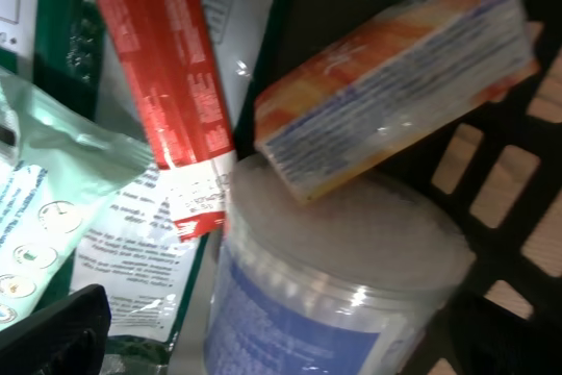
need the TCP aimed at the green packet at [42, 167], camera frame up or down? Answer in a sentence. The gripper, to aim squarely at the green packet at [42, 167], must move in the image up.
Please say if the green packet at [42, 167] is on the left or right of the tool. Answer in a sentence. Compared with the jaws, the green packet at [42, 167] is off to the left.
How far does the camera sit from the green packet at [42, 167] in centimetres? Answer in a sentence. Measured from the camera, the green packet at [42, 167] is 10.9 cm away.
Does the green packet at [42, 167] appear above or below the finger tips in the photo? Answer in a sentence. The green packet at [42, 167] appears above the finger tips in the photo.
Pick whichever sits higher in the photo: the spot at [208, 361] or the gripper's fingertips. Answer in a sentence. In the photo, the gripper's fingertips appear higher than the spot at [208, 361].
